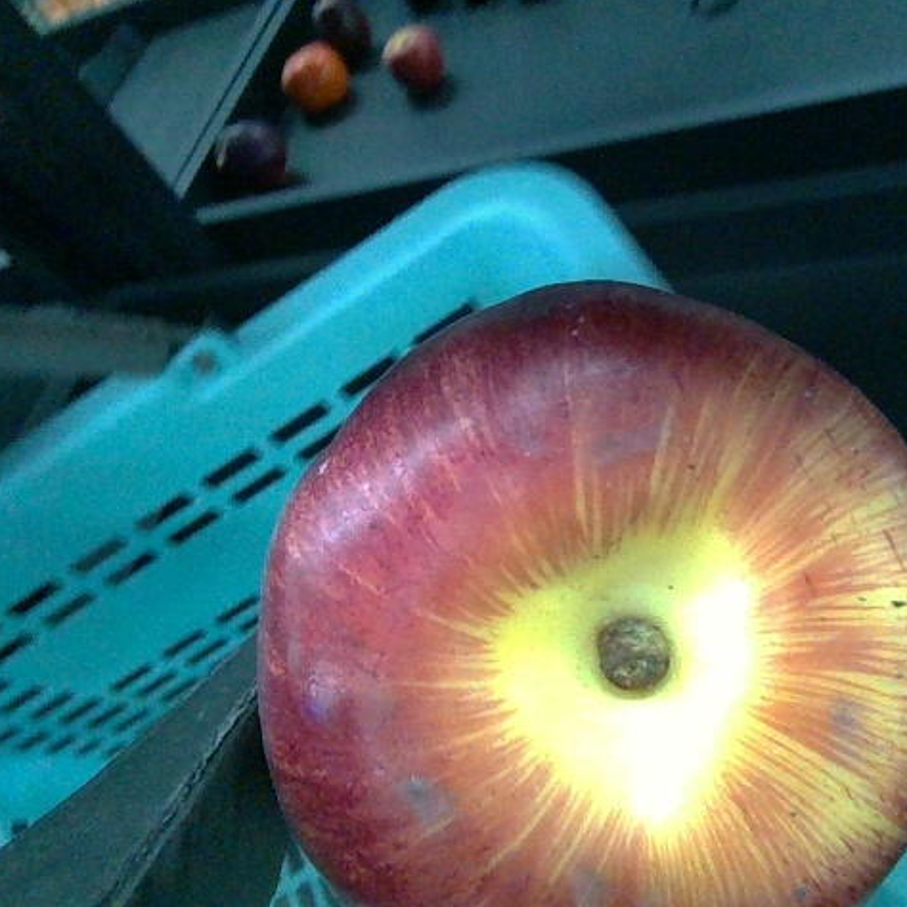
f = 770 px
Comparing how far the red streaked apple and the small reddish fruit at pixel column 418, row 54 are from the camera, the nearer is the red streaked apple.
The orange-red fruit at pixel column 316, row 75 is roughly eight centimetres across.
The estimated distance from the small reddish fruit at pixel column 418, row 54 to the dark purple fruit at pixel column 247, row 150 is twenty-three centimetres.
